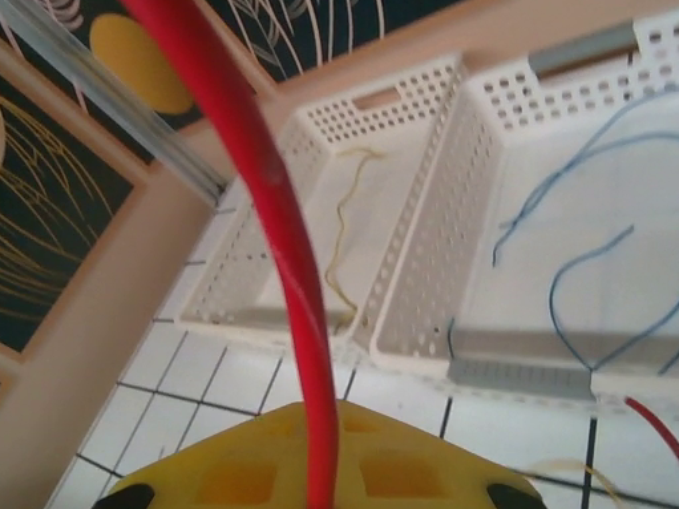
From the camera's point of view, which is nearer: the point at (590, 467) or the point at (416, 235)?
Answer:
point at (590, 467)
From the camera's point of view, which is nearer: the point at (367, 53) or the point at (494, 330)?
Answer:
point at (494, 330)
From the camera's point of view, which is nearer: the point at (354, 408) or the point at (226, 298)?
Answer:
point at (354, 408)
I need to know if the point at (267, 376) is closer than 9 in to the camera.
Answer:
No
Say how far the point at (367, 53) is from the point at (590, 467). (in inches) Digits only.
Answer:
18.9
